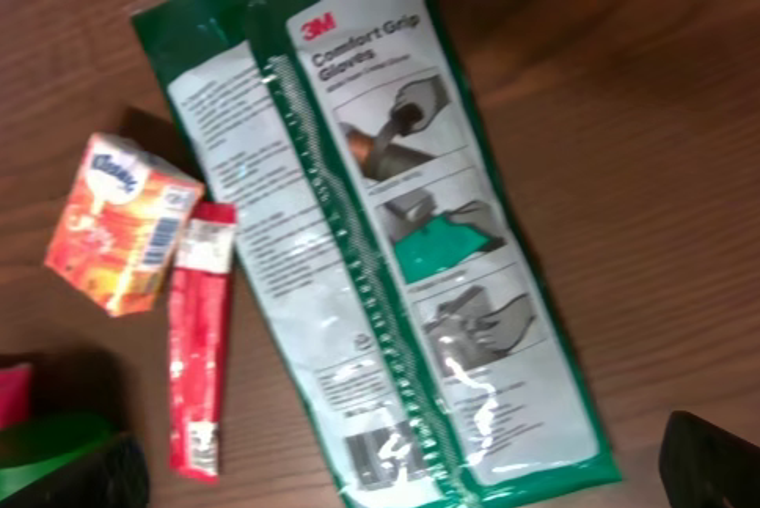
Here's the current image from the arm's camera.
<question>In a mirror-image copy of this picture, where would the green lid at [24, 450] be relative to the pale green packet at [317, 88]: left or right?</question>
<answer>right</answer>
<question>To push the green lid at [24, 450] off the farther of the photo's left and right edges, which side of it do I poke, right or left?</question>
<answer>left</answer>
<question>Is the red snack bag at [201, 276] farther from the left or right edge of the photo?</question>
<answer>right</answer>
